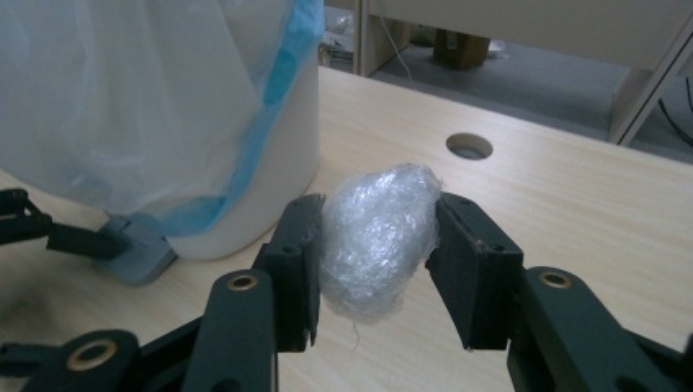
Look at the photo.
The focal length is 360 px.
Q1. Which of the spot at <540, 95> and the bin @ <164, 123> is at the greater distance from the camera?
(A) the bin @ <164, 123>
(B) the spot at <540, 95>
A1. B

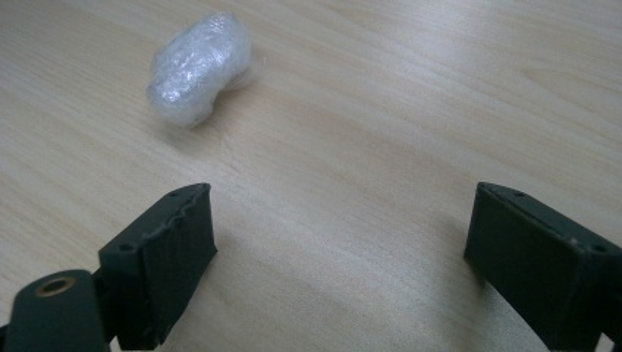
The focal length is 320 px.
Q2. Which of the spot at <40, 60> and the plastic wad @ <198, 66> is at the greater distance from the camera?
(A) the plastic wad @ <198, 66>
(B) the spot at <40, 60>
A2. B

